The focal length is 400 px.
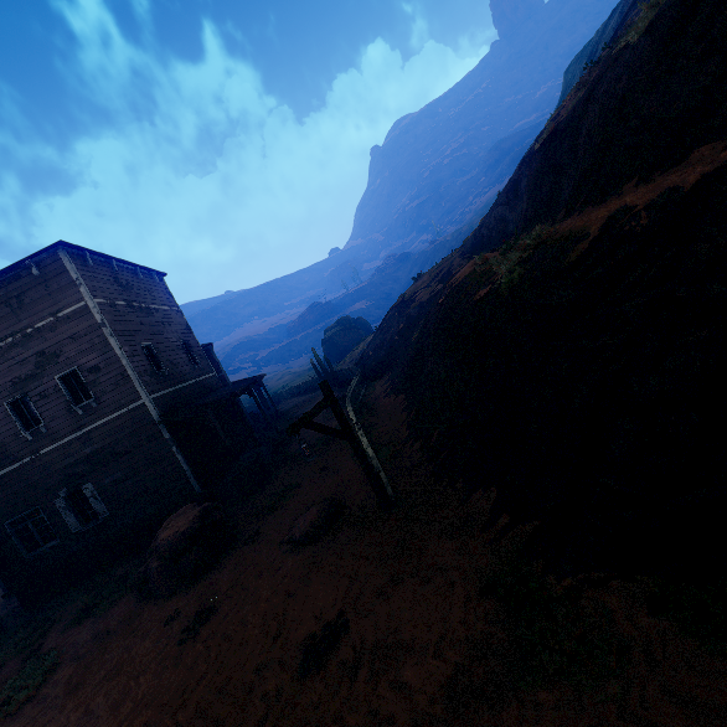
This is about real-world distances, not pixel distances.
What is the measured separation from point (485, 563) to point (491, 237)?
21.6 metres

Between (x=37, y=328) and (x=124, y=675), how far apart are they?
11839 mm

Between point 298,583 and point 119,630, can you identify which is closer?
point 298,583

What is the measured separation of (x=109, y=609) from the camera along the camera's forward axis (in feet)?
36.7

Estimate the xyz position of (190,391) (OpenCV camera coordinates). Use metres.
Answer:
(-7.92, 1.26, 18.26)

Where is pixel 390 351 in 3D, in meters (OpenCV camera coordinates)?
(1.82, -0.83, 26.76)

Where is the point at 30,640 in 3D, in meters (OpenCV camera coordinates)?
(-9.75, 8.11, 11.81)

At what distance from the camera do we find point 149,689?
23.2 ft

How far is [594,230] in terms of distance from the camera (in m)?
6.15

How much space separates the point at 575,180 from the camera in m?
9.61

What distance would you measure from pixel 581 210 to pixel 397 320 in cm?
2008

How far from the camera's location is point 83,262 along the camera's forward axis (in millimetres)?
14871

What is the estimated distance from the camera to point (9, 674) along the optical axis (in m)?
10.4

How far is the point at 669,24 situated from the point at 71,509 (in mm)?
21204

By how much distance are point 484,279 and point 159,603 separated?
1137cm

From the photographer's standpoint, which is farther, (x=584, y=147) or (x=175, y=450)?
(x=175, y=450)

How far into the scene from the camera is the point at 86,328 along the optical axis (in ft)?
46.5

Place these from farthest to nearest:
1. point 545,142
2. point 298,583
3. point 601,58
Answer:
point 601,58, point 545,142, point 298,583

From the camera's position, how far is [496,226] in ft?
76.0

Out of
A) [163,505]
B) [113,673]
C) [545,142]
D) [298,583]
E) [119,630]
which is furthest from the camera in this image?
[163,505]

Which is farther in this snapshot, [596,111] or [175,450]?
[175,450]

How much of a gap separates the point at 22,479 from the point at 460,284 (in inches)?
659

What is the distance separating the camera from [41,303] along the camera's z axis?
1400 centimetres
